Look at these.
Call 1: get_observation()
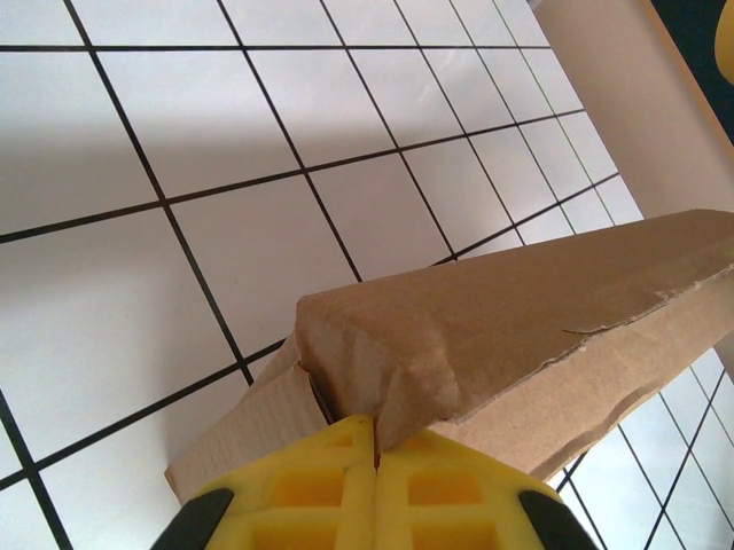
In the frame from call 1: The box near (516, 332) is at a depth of 10.4cm.
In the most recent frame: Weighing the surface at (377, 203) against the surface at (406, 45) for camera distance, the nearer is the surface at (377, 203).
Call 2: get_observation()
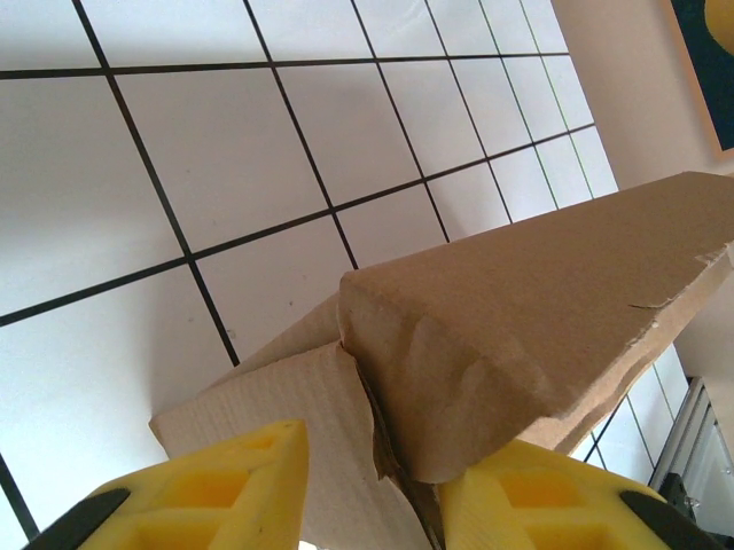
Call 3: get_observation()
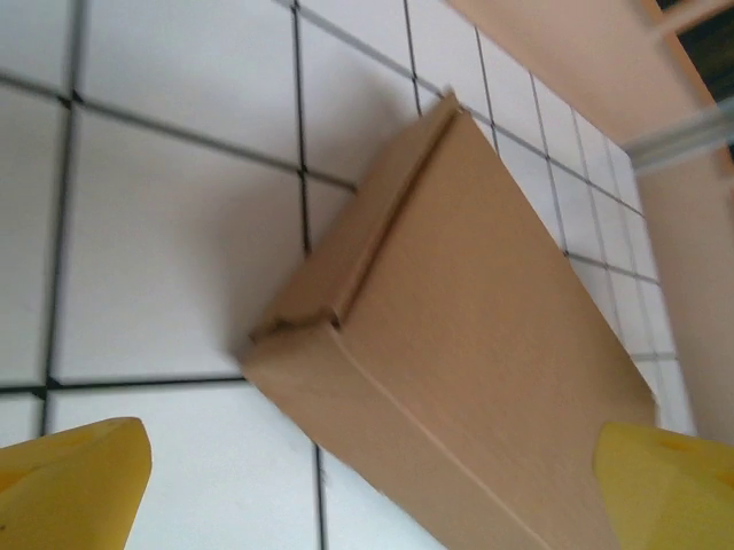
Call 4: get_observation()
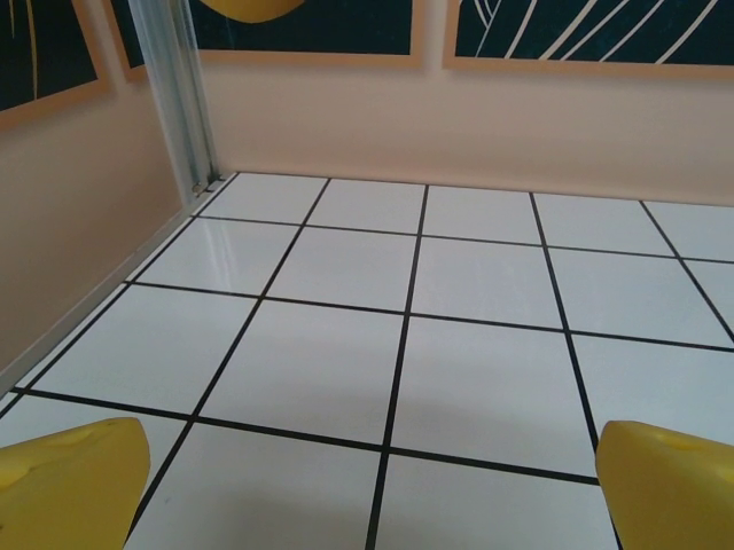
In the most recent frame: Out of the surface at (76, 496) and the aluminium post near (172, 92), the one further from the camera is the aluminium post near (172, 92).
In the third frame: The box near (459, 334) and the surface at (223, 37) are 17.5cm apart.
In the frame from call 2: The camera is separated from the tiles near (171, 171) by 23.3cm.
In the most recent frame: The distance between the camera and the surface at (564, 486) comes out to 20.0cm.
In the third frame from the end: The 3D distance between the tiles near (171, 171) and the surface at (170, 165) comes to 0.3cm.
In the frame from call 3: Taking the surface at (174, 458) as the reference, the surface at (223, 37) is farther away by 5.6cm.
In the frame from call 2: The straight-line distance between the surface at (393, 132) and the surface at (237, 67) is 12.6cm.
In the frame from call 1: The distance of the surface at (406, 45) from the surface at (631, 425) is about 42.8cm.
